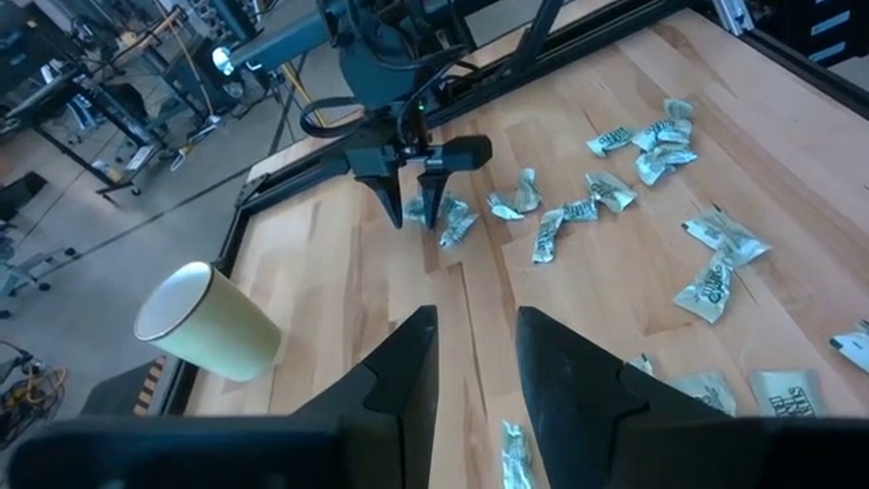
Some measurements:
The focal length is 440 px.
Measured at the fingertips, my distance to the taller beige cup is 394 mm.
